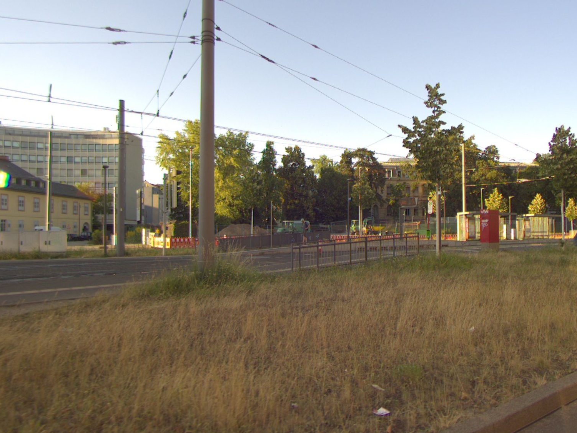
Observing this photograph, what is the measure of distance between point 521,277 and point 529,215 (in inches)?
1579

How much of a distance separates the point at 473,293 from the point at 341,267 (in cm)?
448

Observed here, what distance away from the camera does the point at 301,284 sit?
9.16 m

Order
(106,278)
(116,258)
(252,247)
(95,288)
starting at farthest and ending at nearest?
(252,247)
(116,258)
(106,278)
(95,288)

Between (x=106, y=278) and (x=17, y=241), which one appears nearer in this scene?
(x=106, y=278)

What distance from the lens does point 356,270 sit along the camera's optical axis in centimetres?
1071

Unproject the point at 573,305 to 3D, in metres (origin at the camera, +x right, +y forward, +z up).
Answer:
(5.01, 6.43, -1.50)

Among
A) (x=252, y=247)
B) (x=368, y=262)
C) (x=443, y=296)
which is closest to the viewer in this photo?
(x=443, y=296)

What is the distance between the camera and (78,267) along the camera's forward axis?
13482mm

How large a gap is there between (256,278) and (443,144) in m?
8.88

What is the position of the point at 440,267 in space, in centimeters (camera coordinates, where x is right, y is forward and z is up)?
(464, 1137, -150)

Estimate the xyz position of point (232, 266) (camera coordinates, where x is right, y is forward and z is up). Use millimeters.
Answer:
(-1367, 9343, -1172)

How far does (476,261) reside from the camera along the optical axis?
40.6ft

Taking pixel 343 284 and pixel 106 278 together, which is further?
pixel 106 278

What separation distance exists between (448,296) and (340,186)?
69426 mm

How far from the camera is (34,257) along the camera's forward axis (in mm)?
17755

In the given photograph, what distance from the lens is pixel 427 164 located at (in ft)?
44.8

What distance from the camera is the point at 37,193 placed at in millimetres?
74050

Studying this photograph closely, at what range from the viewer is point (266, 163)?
242ft

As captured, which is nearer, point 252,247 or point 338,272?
point 338,272

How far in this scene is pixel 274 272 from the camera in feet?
36.0

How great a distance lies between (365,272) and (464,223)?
29.9 meters

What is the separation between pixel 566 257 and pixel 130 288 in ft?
49.0
